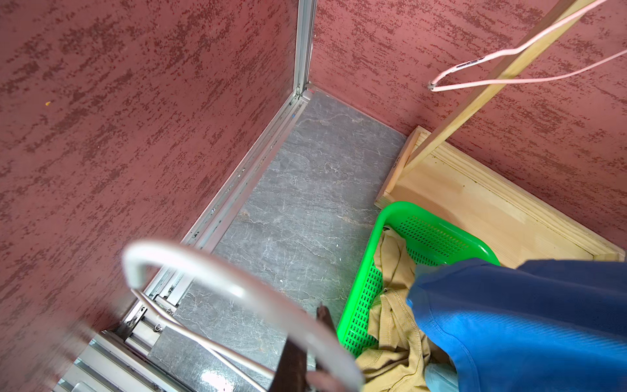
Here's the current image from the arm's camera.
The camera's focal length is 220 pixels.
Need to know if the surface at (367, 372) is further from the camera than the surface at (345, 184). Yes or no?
No.
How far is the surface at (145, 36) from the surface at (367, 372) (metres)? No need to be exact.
Approximately 0.56 meters.
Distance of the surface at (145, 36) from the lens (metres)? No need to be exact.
Approximately 0.24 meters.
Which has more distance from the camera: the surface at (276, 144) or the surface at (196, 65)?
The surface at (276, 144).
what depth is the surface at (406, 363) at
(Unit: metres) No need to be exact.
Approximately 0.37 meters.
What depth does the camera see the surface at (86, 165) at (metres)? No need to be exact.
Approximately 0.25 meters.
